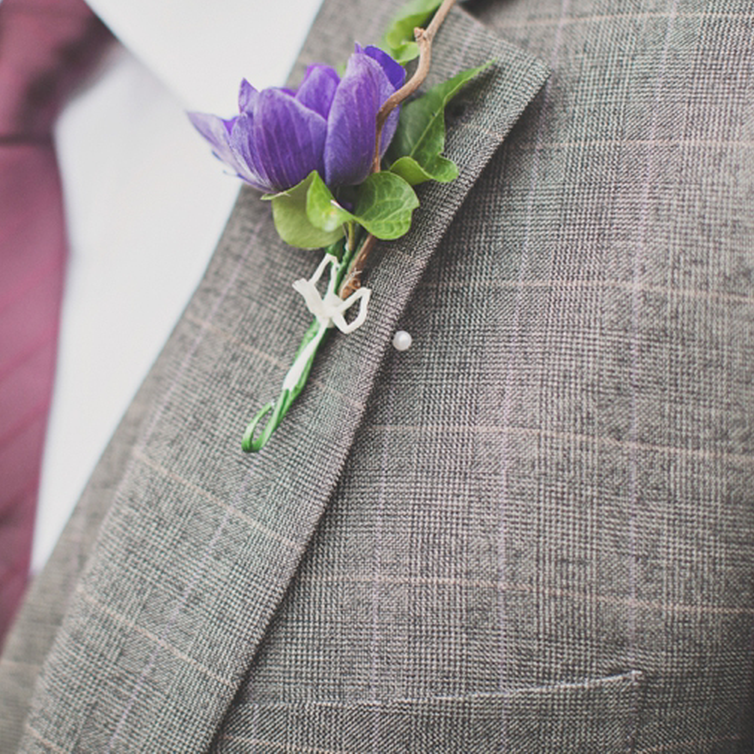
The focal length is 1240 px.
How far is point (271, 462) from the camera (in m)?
0.316
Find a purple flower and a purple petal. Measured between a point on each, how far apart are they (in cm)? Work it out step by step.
Purple flower: at (309, 125), depth ≈ 30.0 cm
Purple petal: at (353, 122), depth ≈ 29.7 cm
Offset in the image plane ≈ 1.1 cm
Depth offset = 30.0 − 29.7 = 0.3 cm
Straight-line distance = √(offset in the image plane² + depth offset²) = √(1.1² + 0.3²) = 1.1 cm
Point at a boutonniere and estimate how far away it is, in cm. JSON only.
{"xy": [347, 157], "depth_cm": 30.0}
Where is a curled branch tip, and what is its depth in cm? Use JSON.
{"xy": [420, 35], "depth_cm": 30.2}
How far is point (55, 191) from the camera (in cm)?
40.6
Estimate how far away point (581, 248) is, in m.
0.305
